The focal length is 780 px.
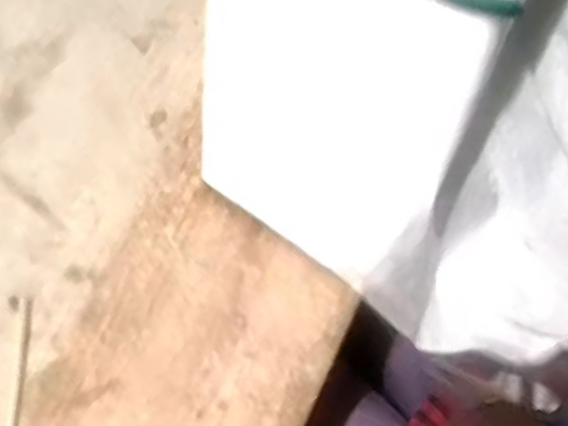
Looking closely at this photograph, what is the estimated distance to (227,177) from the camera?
34.5 cm

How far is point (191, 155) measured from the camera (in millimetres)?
360

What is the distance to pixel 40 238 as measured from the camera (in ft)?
1.162

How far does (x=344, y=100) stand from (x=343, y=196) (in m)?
0.047

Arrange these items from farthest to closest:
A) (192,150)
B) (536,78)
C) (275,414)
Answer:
(536,78) > (192,150) > (275,414)

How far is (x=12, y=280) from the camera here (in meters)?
0.350

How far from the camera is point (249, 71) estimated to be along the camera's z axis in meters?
0.358

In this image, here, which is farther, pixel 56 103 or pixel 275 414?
pixel 56 103

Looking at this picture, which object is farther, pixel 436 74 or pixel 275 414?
pixel 436 74

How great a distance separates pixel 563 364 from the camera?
0.264 m

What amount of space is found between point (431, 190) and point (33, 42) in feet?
0.672

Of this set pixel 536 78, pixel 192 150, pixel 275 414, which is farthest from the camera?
pixel 536 78

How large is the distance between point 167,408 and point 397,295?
11.1 centimetres

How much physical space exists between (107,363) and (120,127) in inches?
4.24

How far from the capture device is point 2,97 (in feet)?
1.241

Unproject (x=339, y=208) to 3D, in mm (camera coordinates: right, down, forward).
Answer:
(25, -2, 343)

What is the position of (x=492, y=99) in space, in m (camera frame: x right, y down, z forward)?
(0.130, -0.071, 0.481)

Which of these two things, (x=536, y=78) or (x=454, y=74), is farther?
(x=536, y=78)

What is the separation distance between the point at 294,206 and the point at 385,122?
0.058 m

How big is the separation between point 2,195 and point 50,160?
27mm

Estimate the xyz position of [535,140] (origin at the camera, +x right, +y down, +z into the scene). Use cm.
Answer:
(16.3, -4.7, 50.2)

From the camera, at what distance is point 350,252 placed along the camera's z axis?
13.23 inches

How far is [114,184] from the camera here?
0.360 m
